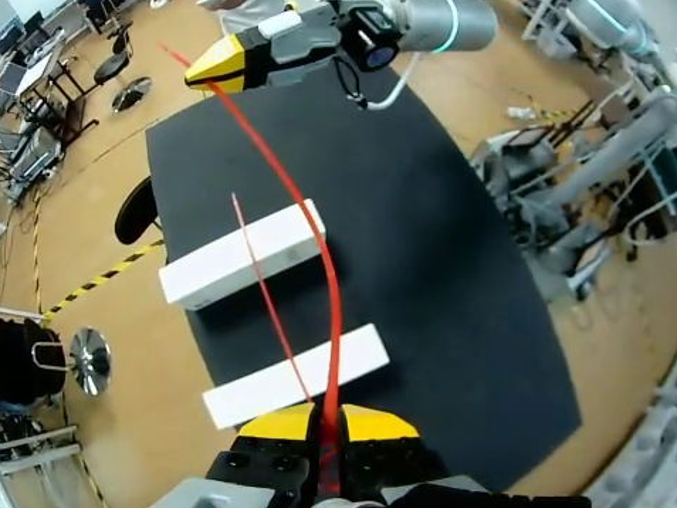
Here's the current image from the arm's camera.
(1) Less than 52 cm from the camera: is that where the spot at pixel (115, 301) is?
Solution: no
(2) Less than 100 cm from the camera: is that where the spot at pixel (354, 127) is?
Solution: yes
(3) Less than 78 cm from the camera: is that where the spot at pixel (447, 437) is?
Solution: yes
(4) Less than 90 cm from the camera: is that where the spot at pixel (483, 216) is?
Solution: yes
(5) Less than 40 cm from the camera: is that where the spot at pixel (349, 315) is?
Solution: no
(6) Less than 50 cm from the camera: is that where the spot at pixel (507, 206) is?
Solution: no
